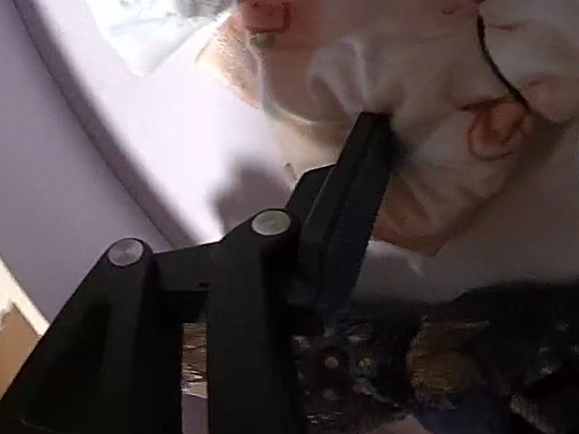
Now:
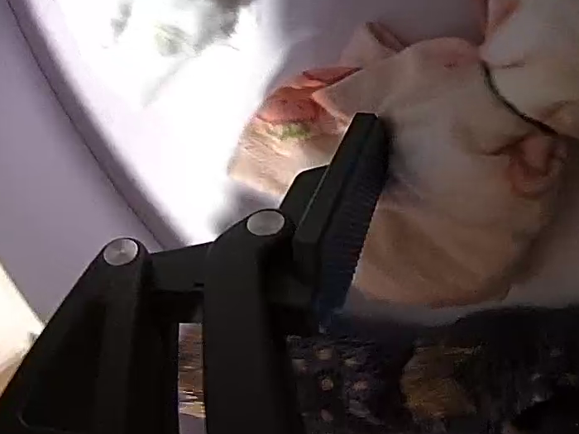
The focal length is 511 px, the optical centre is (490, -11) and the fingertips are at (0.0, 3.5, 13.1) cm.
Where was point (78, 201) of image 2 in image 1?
[62, 176]
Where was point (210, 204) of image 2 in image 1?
[206, 178]
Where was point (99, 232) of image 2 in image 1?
[83, 210]
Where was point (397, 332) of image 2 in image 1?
[401, 308]
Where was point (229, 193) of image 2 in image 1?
[227, 166]
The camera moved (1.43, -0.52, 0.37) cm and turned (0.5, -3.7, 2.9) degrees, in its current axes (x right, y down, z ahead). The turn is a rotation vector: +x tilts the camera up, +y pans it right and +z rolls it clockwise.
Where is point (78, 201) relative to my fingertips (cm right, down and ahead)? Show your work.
Match in image 1: (62, 176)
Lens distortion: too large to triangulate
Estimated depth: about 15.8 cm
Right of the camera: about -18.6 cm
Down from the camera: about 9.5 cm
Offset = (right, down, depth) - fingertips = (-18.6, 9.5, 15.8) - (0.0, 3.5, 13.1) = (-18.6, 6.0, 2.7) cm
Between the fingers? no
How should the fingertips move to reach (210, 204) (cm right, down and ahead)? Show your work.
Match in image 1: (206, 178)
Lens distortion: too large to triangulate
Estimated depth: about 14.8 cm
Right of the camera: about -9.8 cm
Down from the camera: about 7.6 cm
Offset = (right, down, depth) - fingertips = (-9.8, 7.6, 14.8) - (0.0, 3.5, 13.1) = (-9.8, 4.1, 1.7) cm
Between the fingers? no
